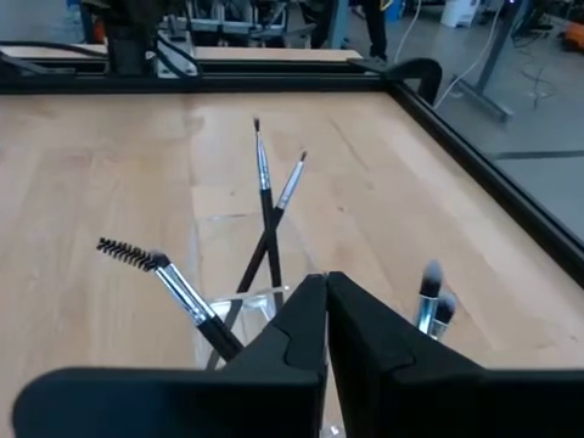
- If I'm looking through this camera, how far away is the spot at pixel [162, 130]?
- 438 millimetres
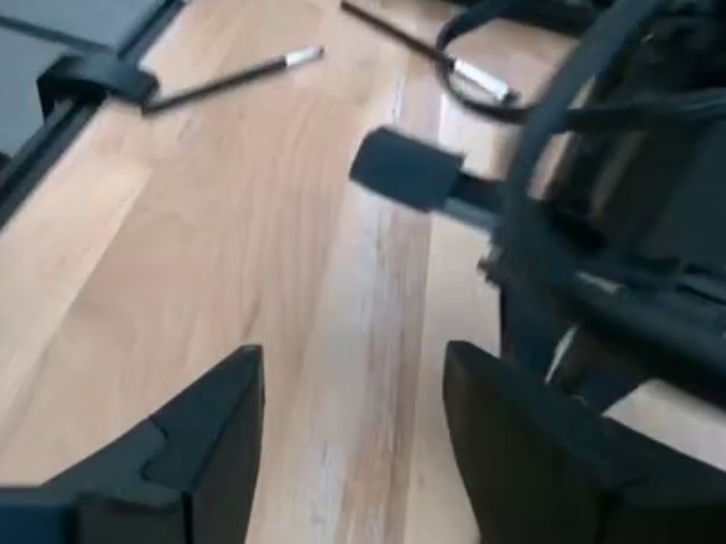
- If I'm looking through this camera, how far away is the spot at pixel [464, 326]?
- 271 millimetres
